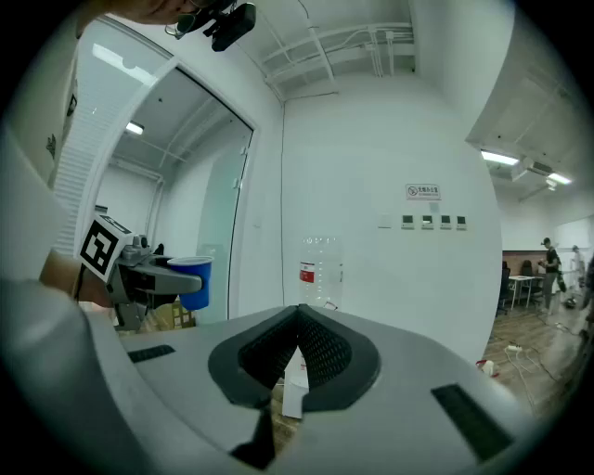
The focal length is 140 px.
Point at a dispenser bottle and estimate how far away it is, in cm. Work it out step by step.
Pixel: (320, 270)
Endpoints: (300, 271), (342, 271)
Apparent size = 342 - 300 = 42 px
Real size ≈ 22.7 cm
Depth = focal length * real size / apparent size = 140 * 22.7 / 42 = 75.7 cm
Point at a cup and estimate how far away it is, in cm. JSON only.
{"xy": [195, 300], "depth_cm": 17.8}
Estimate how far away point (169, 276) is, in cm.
14.2
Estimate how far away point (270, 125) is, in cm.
131.3
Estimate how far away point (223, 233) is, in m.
1.124
